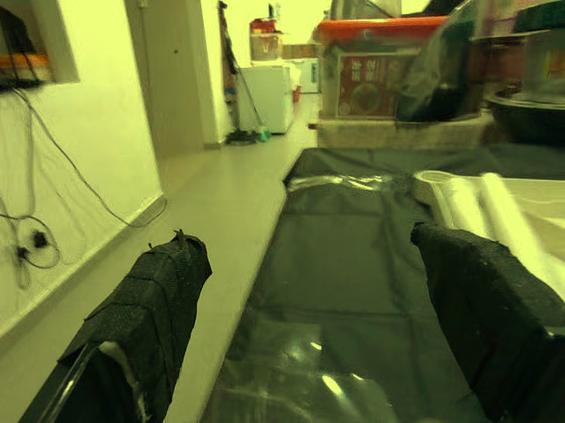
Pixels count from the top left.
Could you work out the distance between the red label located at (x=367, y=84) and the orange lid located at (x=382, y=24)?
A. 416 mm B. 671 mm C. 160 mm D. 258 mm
C. 160 mm
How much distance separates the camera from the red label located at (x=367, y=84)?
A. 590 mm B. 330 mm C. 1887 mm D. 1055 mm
D. 1055 mm
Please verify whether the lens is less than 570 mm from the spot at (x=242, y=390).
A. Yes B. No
A. Yes
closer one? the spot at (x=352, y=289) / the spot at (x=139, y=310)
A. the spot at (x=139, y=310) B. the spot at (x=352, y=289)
A. the spot at (x=139, y=310)
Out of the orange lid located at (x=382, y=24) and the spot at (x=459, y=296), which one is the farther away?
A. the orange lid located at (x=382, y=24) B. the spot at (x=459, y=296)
A. the orange lid located at (x=382, y=24)
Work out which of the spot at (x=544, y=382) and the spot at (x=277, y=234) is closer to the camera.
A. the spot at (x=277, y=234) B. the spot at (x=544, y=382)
B. the spot at (x=544, y=382)
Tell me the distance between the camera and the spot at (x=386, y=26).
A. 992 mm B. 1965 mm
A. 992 mm
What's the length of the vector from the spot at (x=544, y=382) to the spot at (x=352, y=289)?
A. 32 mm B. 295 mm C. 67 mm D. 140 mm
B. 295 mm
